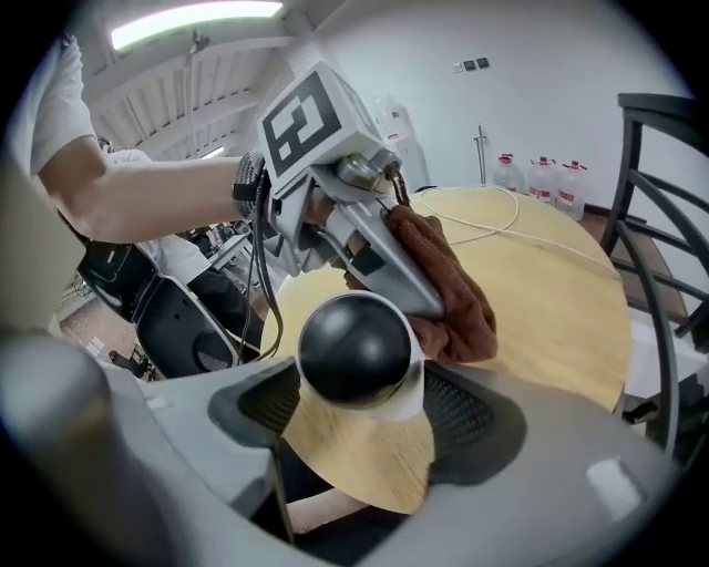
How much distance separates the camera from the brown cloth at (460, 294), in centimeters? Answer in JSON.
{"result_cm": 10.8}

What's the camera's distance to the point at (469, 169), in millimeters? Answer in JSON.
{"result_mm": 1290}

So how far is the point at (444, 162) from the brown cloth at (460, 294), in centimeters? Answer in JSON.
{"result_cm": 194.7}

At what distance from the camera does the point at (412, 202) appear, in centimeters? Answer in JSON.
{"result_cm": 44.1}

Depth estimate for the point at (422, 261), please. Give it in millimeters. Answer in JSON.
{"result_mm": 110}

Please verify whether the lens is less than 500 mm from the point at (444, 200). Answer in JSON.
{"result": true}

